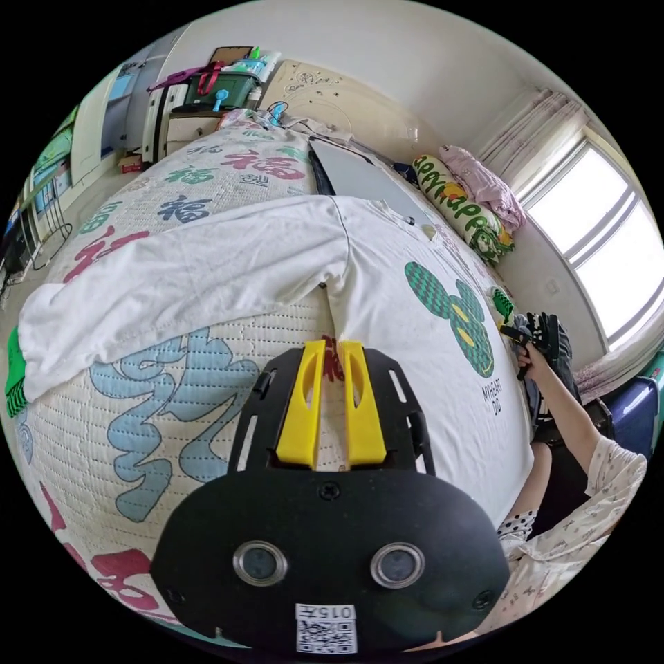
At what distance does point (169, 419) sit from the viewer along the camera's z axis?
166 mm

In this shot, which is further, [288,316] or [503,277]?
[503,277]

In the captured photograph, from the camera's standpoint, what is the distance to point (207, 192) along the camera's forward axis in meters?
0.347

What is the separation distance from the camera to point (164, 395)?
0.173 m

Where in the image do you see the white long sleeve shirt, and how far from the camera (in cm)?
[387,277], 42.2 cm

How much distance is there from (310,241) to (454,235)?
162.2 cm

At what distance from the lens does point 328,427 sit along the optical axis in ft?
0.833

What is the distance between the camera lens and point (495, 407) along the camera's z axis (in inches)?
16.66

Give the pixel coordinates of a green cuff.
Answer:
(14, 373)

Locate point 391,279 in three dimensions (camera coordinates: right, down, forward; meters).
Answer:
(0.133, -0.137, 0.424)

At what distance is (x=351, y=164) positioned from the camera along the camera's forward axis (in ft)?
3.131

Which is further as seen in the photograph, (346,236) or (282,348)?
(346,236)

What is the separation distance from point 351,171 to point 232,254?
0.981 meters

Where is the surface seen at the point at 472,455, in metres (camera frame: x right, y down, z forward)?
(0.296, 0.249, 0.309)

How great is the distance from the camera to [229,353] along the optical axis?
0.769 feet

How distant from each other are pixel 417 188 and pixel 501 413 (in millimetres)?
2667

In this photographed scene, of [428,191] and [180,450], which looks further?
[428,191]

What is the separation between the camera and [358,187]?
701 mm

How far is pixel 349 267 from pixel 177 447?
0.402 m
